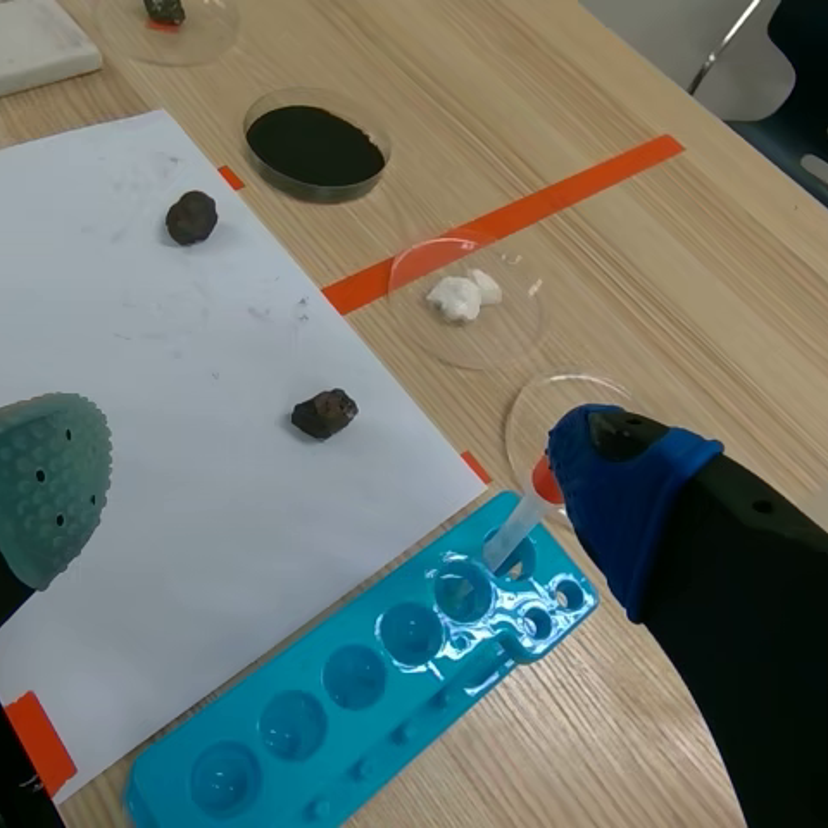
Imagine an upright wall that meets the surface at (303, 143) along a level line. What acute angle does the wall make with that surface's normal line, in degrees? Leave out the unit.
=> 1
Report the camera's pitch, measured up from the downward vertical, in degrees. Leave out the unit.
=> 33
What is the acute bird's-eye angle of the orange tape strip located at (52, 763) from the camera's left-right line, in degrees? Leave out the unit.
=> 51
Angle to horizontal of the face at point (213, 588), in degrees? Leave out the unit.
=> 0
